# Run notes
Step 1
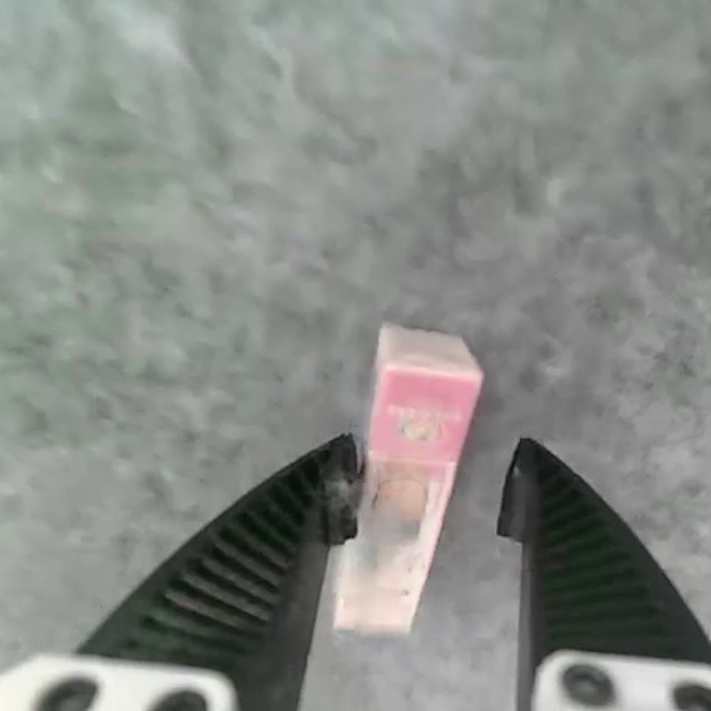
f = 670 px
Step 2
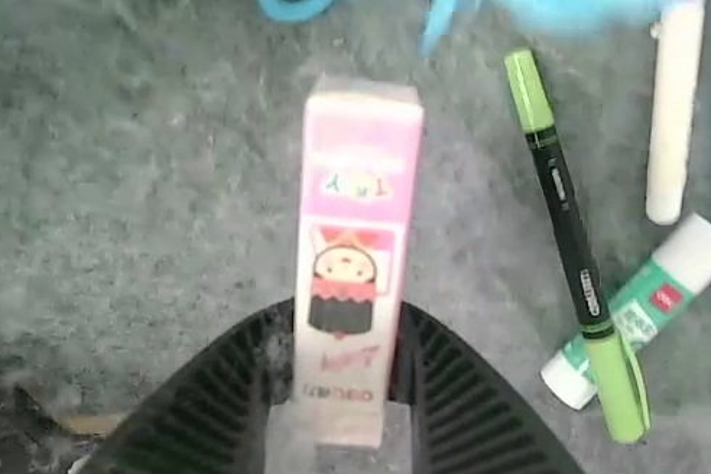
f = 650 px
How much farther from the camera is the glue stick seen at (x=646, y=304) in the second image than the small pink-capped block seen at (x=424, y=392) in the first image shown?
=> 127 millimetres
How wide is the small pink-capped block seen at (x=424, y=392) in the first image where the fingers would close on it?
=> ~15 millimetres
